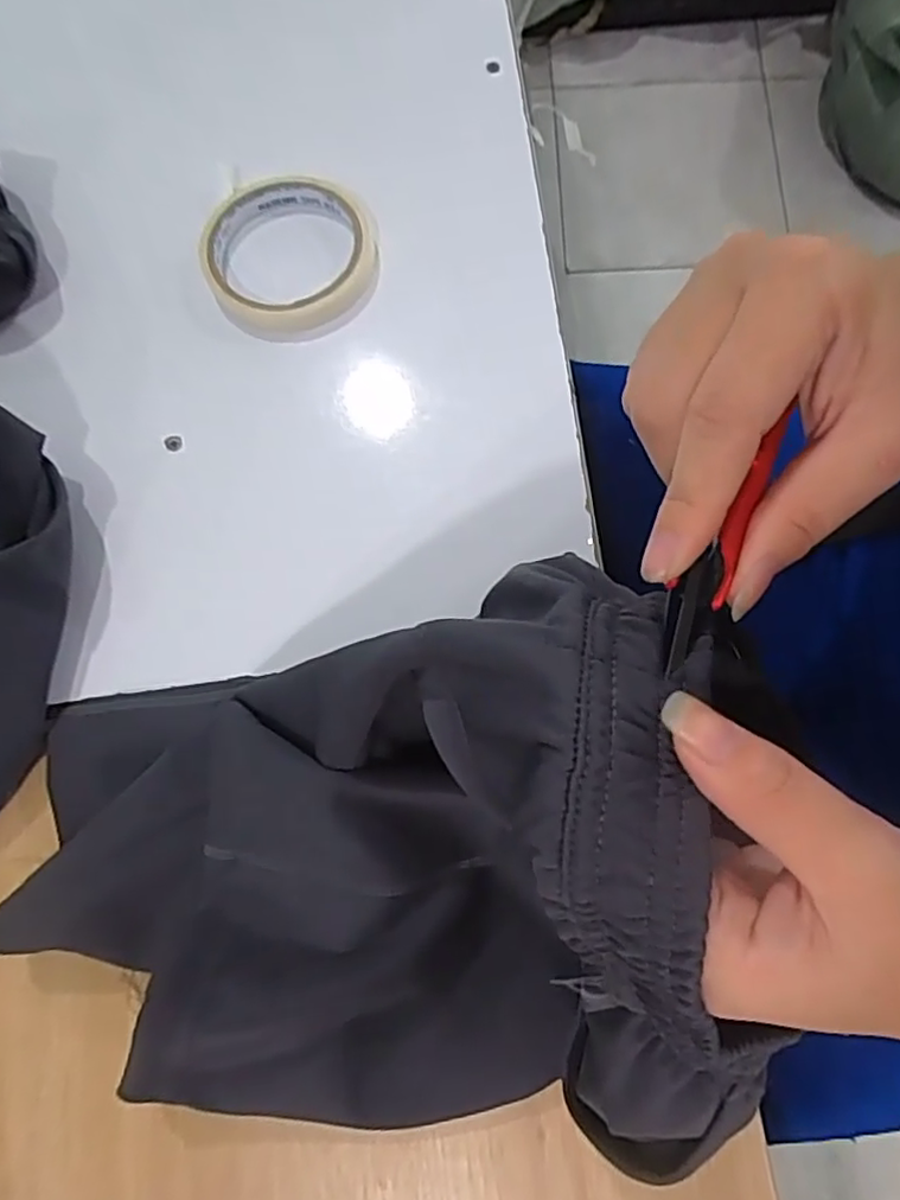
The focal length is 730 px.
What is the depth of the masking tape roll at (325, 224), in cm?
40.4
